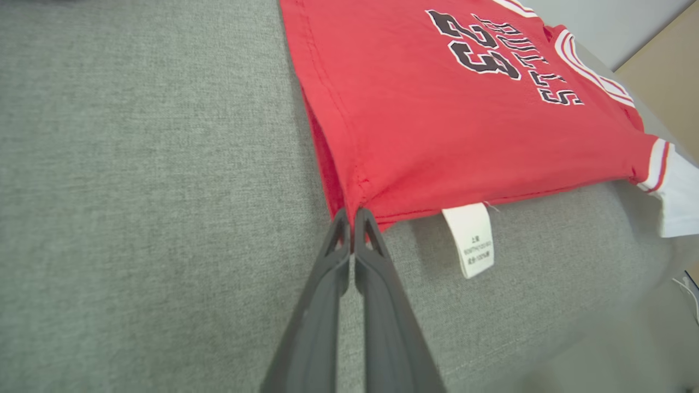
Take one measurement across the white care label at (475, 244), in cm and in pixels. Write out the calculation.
Actual size ≈ 3.2 cm
Edge pixels: (463, 206), (484, 270)
Size in pixels = √((484 - 463)² + (270 - 206)²) = 67 px
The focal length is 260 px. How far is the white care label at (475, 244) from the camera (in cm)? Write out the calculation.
Depth = focal length · actual size / size in pixels = 260 · 3.2 / 67 = 12.4 cm
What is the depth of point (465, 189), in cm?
14.6
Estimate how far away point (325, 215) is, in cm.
12.4
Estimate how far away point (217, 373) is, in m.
0.088
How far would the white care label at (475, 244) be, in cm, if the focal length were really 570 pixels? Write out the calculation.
Depth = focal length · actual size / size in pixels = 570 · 3.2 / 67 = 27.2 cm
